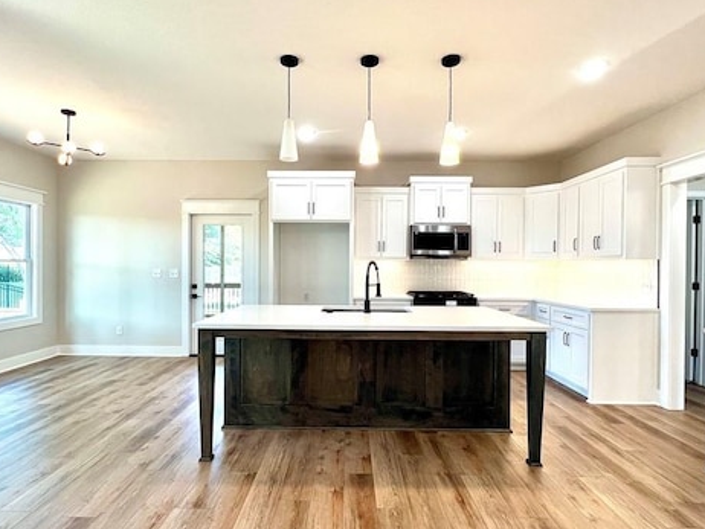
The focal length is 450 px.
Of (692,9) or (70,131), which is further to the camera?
(70,131)

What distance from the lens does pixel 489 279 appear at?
5914mm

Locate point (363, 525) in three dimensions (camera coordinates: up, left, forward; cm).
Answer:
(-121, -5, 208)

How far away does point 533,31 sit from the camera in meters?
2.74

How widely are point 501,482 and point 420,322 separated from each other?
1004 millimetres

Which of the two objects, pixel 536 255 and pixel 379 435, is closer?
pixel 379 435

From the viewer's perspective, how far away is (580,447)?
3.08 meters

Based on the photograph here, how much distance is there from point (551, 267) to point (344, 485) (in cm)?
445

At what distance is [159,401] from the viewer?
3.97m

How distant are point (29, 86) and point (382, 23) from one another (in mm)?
2945

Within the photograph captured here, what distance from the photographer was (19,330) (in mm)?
5306

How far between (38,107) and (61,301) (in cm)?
287

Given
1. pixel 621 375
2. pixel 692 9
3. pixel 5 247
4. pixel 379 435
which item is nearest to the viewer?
pixel 692 9

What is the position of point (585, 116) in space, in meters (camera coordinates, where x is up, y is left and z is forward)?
(1.38, -2.17, 4.31)

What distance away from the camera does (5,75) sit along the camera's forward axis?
11.3 ft

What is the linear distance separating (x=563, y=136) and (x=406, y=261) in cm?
226

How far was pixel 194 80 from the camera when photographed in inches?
139

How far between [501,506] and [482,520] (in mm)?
184

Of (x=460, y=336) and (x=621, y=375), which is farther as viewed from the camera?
(x=621, y=375)

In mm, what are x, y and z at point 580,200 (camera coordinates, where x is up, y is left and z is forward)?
(677, -2428, 4898)

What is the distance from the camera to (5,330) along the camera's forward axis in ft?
16.7

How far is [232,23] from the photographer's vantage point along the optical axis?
8.77ft

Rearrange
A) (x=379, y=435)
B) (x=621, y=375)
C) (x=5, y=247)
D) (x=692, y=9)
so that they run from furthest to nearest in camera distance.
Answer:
(x=5, y=247) → (x=621, y=375) → (x=379, y=435) → (x=692, y=9)
